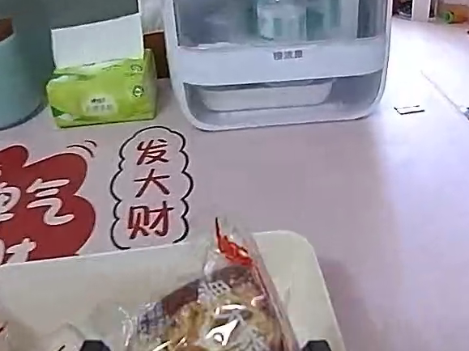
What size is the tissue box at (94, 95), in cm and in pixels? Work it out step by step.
Physical size ≈ 13.7 cm
Edge pixels: (50, 106), (155, 82)
Apparent size = sqrt((155 - 50)^2 + (106 - 82)^2) = 108 px
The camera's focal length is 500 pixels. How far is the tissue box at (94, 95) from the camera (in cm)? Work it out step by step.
Distance = focal length * physical size / apparent size = 500 * 13.7 / 108 = 63.4 cm
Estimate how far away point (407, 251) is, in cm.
41.6
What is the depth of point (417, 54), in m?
2.359
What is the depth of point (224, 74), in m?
0.511
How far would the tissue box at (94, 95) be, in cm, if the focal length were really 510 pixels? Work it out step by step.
Distance = focal length * physical size / apparent size = 510 * 13.7 / 108 = 64.7 cm
